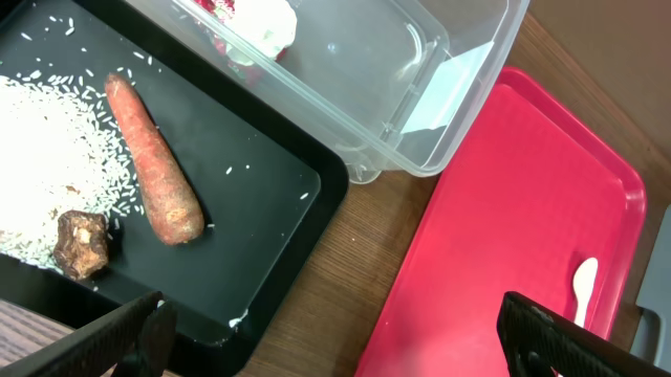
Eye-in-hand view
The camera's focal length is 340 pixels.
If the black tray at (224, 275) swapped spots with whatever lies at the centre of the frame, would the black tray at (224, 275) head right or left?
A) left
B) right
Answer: B
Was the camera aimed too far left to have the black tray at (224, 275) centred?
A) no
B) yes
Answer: A
